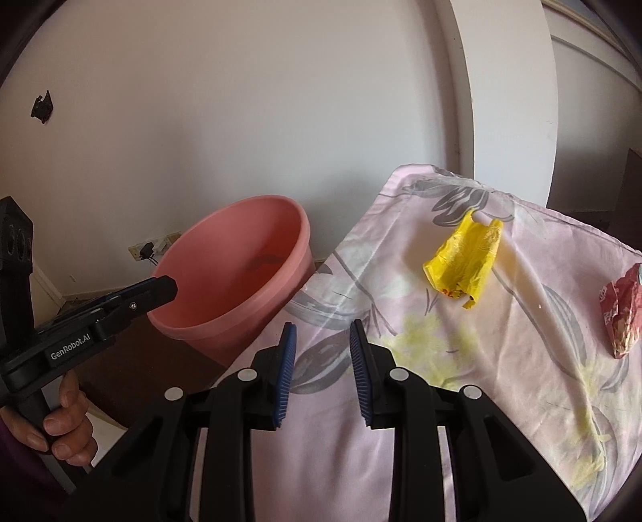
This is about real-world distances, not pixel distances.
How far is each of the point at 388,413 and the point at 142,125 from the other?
2.999 ft

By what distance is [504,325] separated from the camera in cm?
14.9

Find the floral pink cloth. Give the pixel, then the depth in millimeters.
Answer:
[502,361], 131 millimeters

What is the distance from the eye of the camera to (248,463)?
0.046 meters

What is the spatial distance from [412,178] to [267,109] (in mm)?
443

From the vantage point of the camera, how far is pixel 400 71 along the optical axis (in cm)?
42.8

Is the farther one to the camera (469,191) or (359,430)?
(469,191)

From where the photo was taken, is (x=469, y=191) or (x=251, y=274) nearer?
(x=469, y=191)

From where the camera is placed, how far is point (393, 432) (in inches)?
4.93

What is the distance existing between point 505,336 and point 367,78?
584 mm

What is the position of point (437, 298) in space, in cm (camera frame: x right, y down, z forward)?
(9.5, 2.8, 18.7)

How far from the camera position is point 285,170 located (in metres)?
0.658

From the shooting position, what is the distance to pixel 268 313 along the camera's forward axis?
20.8 cm

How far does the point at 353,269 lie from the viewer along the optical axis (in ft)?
0.747

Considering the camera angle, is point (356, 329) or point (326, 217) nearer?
point (356, 329)

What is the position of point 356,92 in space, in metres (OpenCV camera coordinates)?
(0.082, -0.414, 0.485)

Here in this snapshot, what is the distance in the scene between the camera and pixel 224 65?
1.435 ft

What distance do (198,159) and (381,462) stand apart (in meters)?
0.807
